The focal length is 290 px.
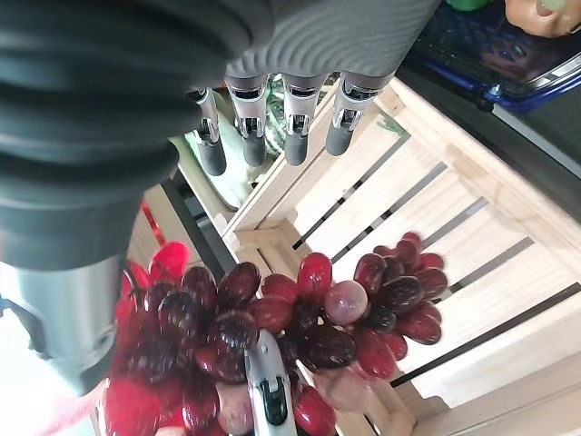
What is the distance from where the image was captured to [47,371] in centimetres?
6.1

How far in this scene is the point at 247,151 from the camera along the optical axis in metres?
0.177

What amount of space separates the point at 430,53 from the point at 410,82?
0.071 metres

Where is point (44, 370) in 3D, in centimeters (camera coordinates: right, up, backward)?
(-4.9, -2.8, -6.1)

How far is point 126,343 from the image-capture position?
128mm

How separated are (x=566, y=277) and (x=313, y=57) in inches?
17.60

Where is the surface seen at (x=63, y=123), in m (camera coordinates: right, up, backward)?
(-0.032, 0.017, -0.043)

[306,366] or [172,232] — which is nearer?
[306,366]

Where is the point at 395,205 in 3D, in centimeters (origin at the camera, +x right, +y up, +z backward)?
(18.9, 4.6, -45.7)

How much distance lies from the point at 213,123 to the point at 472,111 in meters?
0.331

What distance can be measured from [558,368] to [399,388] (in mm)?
212

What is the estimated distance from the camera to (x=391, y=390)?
1.579ft

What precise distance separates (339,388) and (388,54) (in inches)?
5.46

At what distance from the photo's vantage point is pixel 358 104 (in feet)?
0.470

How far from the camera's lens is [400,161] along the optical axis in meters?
0.452

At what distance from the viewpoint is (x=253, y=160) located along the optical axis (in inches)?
7.23

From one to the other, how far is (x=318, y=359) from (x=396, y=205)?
1.234 feet

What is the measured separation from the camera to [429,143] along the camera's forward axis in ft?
1.370

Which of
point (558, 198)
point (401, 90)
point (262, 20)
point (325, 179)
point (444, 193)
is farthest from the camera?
point (325, 179)

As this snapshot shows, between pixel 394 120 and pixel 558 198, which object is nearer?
pixel 558 198

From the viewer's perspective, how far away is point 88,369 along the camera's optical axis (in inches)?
2.76

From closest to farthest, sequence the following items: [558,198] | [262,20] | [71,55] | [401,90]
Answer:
[71,55]
[262,20]
[558,198]
[401,90]
